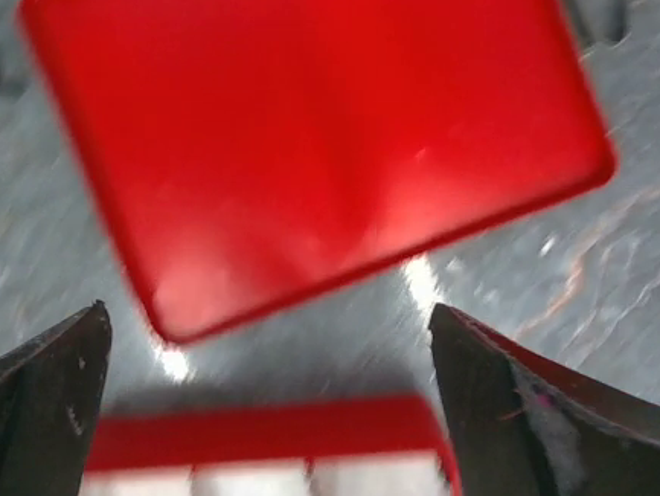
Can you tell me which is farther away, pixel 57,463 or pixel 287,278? pixel 287,278
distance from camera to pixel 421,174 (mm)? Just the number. 304
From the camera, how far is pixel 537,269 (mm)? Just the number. 312
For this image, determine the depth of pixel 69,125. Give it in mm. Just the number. 302
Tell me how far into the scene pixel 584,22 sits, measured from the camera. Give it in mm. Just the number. 297
